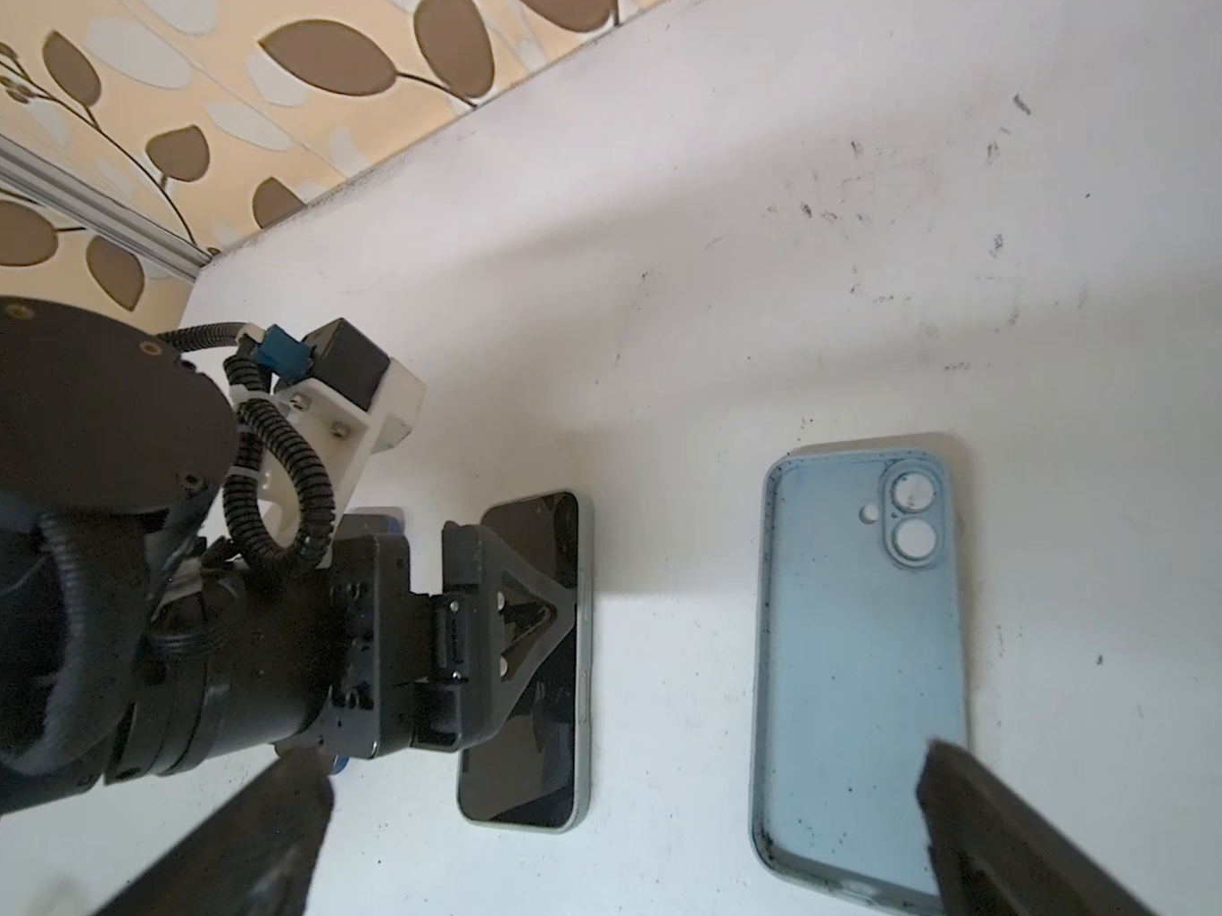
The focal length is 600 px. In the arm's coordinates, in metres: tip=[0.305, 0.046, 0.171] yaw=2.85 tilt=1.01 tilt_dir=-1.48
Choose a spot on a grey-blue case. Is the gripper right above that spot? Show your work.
Grey-blue case: pixel (860, 636)
Going straight down, the gripper lands at: (840, 767)
Gap right in the picture ~ 0.013 m
Gap up in the picture ~ 0.043 m
Picture right, in the arm's axes = (cos(yaw), sin(yaw)) = (cos(2.85), sin(2.85)) = (-0.958, 0.287)
Picture up, in the arm's axes = (-sin(yaw), cos(yaw)) = (-0.287, -0.958)
Move = gap right * picture right + gap up * picture up = 0.013 * (-0.958, 0.287) + 0.043 * (-0.287, -0.958) = (-0.025, -0.037) m
Goal = tip + move = (0.305, 0.046) + (-0.025, -0.037) = (0.280, 0.009) m
Length of the move = sqrt((-0.025)**2 + (-0.037)**2) = 0.045 m
Lined up (within 0.02 m)? 0.045 >= 0.02, so no
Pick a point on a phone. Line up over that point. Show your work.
Phone: pixel (526, 770)
Going straight down, the gripper lands at: (840, 767)
Gap right in the picture ~ -0.145 m
Gap up in the picture ~ -0.004 m
Picture right, in the arm's axes = (cos(yaw), sin(yaw)) = (cos(2.85), sin(2.85)) = (-0.958, 0.287)
Picture up, in the arm's axes = (-sin(yaw), cos(yaw)) = (-0.287, -0.958)
Move = gap right * picture right + gap up * picture up = -0.145 * (-0.958, 0.287) + (-0.004) * (-0.287, -0.958) = (0.140, -0.038) m
Goal = tip + move = (0.305, 0.046) + (0.140, -0.038) = (0.445, 0.008) m
Length of the move = sqrt(0.140**2 + (-0.038)**2) = 0.145 m
Lined up before moving (within 0.02 m)? 0.145 >= 0.02, so no
